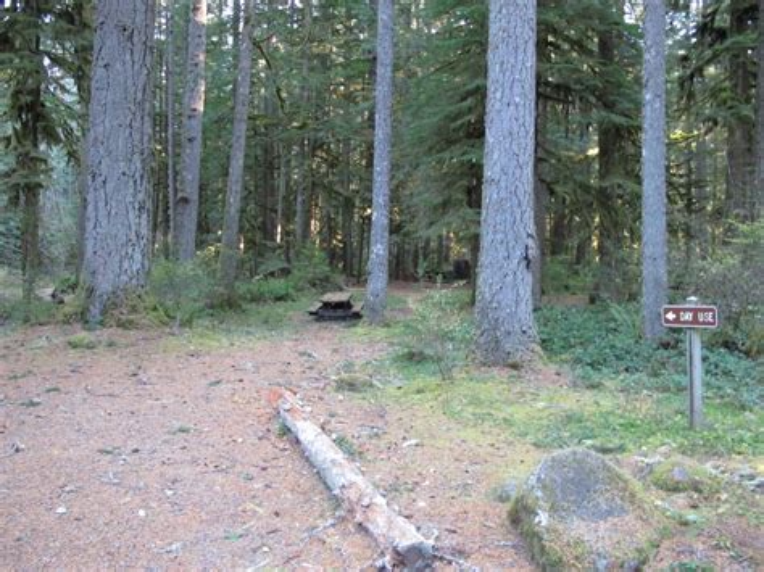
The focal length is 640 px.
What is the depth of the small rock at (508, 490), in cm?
414.6
